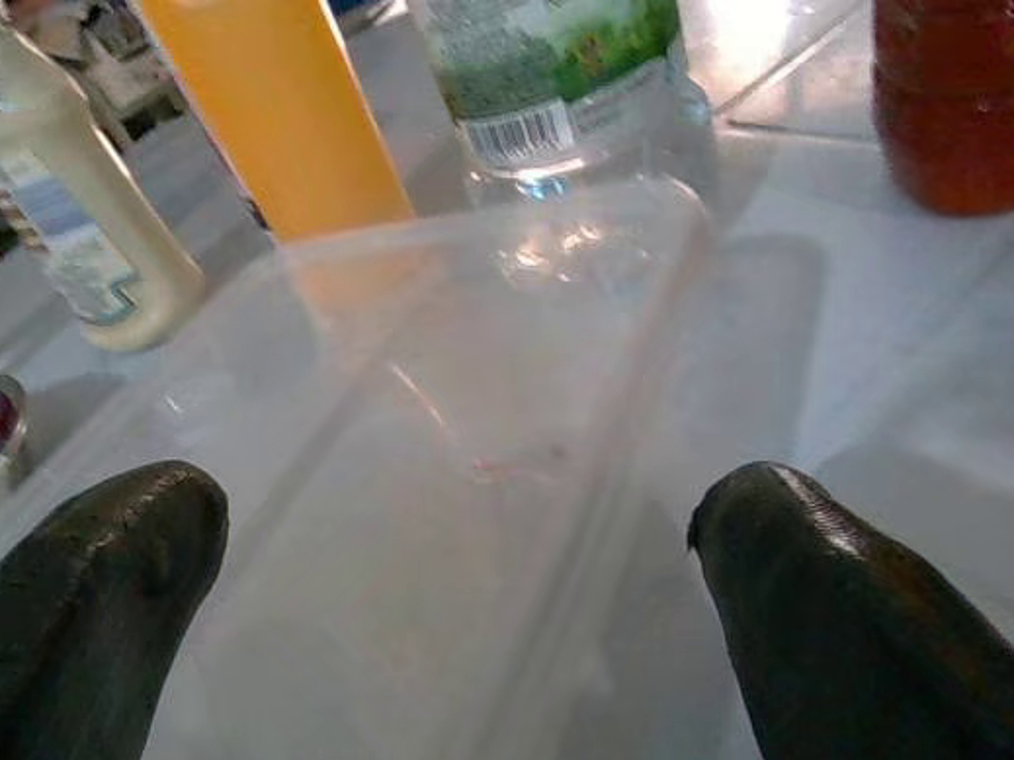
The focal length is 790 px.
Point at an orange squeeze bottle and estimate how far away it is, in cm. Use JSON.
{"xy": [278, 108], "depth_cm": 22.3}
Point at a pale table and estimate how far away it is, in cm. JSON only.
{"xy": [784, 419], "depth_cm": 13.9}
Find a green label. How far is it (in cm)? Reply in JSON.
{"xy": [559, 81], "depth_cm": 16.8}
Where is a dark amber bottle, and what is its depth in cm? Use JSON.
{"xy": [944, 100], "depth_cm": 15.1}
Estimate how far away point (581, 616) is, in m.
0.124
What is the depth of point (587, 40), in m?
0.162
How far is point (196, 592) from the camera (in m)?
0.096
